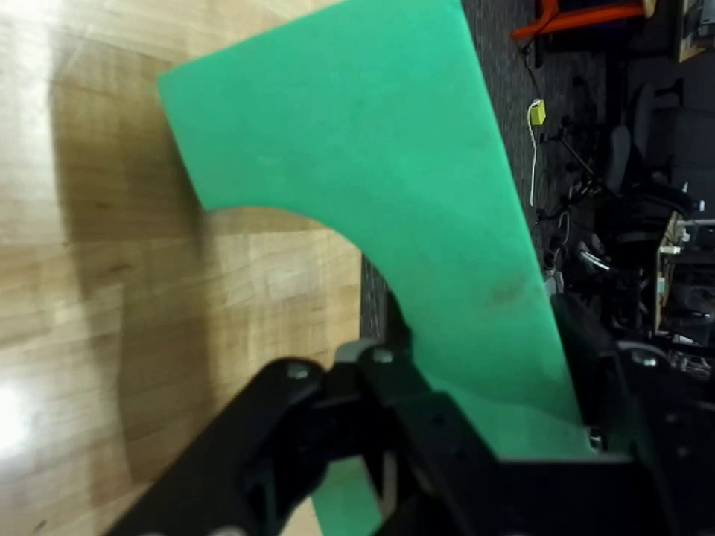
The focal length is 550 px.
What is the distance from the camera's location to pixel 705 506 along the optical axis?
0.07 m

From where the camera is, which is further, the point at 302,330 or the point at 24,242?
the point at 302,330

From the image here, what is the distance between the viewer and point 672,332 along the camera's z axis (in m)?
4.40

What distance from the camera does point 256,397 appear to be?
0.354 feet

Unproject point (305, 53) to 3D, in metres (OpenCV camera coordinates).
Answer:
(-0.013, -0.053, 0.135)

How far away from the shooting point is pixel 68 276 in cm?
14.8

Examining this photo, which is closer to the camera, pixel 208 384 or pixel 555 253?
pixel 208 384

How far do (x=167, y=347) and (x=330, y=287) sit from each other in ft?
0.27

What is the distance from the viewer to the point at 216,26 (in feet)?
0.58

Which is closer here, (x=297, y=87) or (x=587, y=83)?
(x=297, y=87)

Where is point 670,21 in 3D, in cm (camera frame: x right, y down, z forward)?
(186.9, -147.0, 317.8)

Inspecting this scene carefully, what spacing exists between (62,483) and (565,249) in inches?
183.48

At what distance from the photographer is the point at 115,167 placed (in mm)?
155

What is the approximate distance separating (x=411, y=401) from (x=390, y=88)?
0.08 metres

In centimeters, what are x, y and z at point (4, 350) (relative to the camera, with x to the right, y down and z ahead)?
(-8.6, 2.0, 13.8)

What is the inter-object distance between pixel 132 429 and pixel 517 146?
341.1cm

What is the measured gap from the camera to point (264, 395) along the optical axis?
10.8 cm

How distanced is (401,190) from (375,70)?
30mm

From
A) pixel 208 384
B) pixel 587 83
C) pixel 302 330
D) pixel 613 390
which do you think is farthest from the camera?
pixel 587 83

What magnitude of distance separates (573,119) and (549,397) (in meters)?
4.62

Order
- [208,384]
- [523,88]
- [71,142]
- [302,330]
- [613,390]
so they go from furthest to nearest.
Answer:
[523,88]
[302,330]
[208,384]
[71,142]
[613,390]

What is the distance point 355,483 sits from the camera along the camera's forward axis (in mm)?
151

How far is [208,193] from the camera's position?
15.6cm
